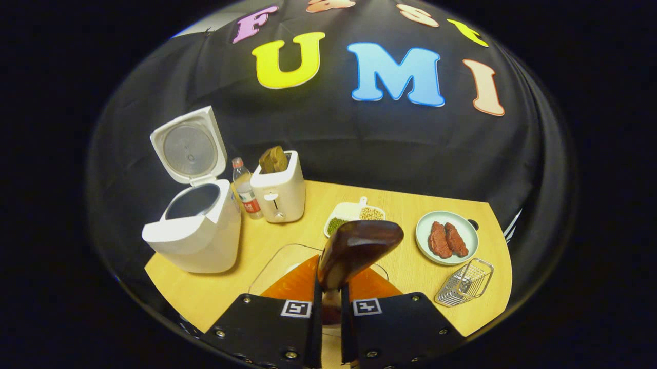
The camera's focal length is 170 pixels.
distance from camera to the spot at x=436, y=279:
25.8 cm
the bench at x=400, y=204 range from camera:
49.6 cm
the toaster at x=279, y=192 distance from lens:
38.0 cm
